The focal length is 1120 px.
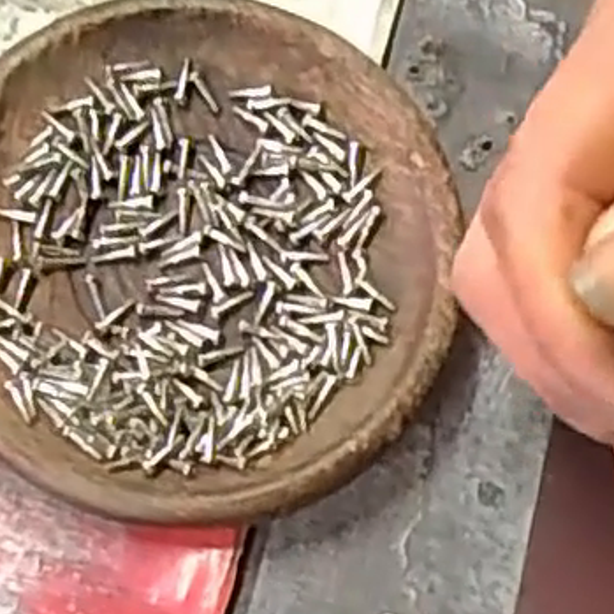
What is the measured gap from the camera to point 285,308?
24.0 centimetres

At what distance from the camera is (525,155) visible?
0.179 metres

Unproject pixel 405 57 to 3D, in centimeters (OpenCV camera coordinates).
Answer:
(2.3, -5.9, 26.7)

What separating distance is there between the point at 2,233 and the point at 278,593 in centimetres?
9.8

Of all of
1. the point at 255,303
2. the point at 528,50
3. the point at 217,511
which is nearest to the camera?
the point at 217,511

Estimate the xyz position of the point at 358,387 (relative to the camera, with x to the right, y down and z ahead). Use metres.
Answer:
(0.010, 0.017, 0.231)

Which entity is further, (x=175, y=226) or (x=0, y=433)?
(x=175, y=226)

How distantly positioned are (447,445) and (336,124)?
0.245 feet

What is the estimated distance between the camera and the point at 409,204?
241mm

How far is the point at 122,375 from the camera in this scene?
0.232m

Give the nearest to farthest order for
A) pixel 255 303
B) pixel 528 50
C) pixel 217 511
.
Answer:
pixel 217 511
pixel 255 303
pixel 528 50

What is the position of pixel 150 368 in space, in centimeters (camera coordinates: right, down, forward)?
(-3.3, 1.3, 23.4)

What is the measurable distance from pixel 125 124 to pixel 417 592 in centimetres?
12.0

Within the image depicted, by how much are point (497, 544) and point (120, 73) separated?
0.433ft

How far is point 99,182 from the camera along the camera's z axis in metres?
0.248

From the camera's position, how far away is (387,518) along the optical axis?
0.782 ft

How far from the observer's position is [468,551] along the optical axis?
236mm

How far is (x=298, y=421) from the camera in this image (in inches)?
9.04

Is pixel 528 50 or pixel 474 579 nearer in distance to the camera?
pixel 474 579

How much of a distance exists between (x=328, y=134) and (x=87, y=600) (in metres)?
0.112

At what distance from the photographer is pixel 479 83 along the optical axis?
26.6cm

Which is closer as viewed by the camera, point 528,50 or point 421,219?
point 421,219

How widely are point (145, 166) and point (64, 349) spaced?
0.148ft
